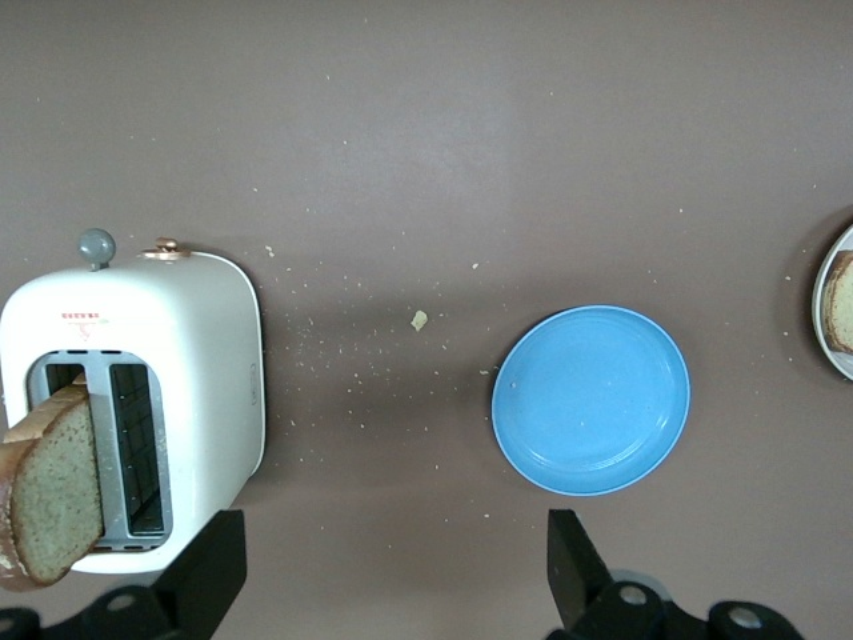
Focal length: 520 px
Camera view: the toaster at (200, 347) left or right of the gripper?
The toaster at (200, 347)? left.
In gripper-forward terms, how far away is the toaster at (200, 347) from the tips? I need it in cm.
20.0 cm ahead.
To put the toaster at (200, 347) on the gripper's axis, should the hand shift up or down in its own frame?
Shift up.
